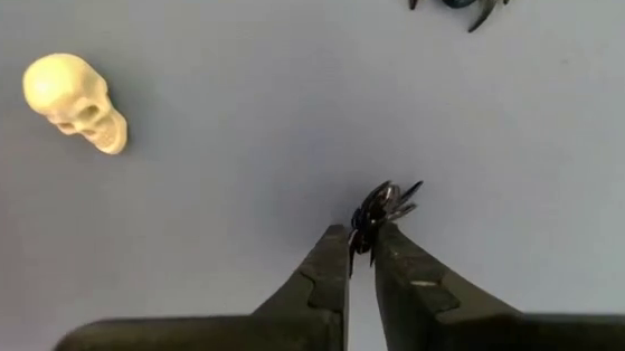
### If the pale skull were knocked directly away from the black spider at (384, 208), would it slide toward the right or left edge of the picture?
Left

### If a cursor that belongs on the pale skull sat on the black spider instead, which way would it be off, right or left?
Right

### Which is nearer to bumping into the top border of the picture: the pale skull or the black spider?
The pale skull

